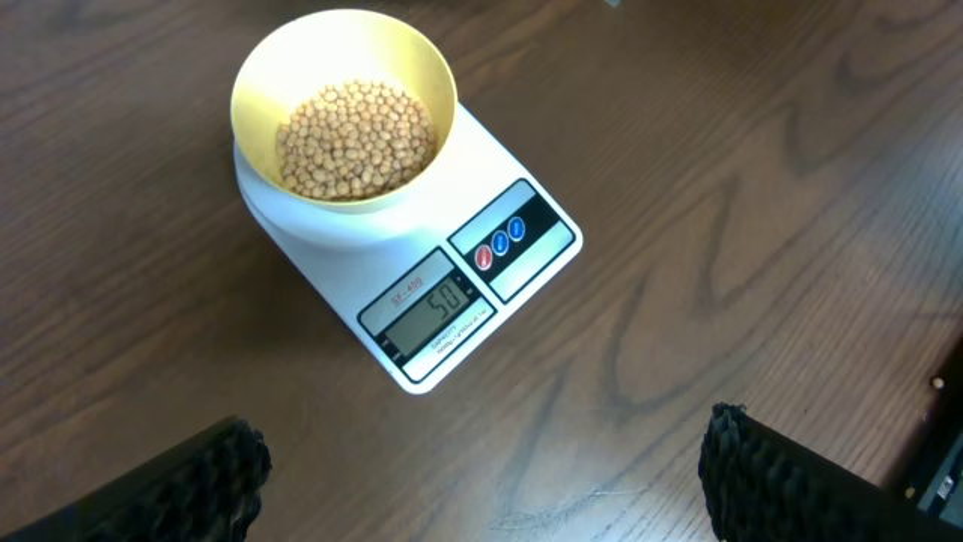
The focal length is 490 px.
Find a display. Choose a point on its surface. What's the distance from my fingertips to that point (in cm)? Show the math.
Where the fingertips would meet: at (481, 445), depth: about 9.5 cm
Display: at (443, 303), depth: about 30.1 cm
Forward = object depth - fingertip depth = 30.1 - 9.5 = 20.6 cm
Right of the fingertips: about -2.6 cm
Down from the fingertips: about -1.5 cm
Straight-line distance = sqrt(forward^2 + right^2 + down^2) = sqrt(20.6^2 + (-2.6)^2 + (-1.5)^2) = 20.8 cm
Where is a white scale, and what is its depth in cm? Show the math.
Location: (426, 268)
Opposite edges: (313, 286), (485, 131)
Size in pixels = sqrt((485 - 313)^2 + (286 - 131)^2) = 232 px
True size: about 15.1 cm
Distance = focal length * true size / size in pixels = 490 * 15.1 / 232 = 31.9 cm
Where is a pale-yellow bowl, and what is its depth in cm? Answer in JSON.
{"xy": [339, 45], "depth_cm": 28.9}
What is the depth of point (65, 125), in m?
0.332
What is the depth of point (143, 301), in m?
0.303
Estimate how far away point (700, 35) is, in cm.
40.1
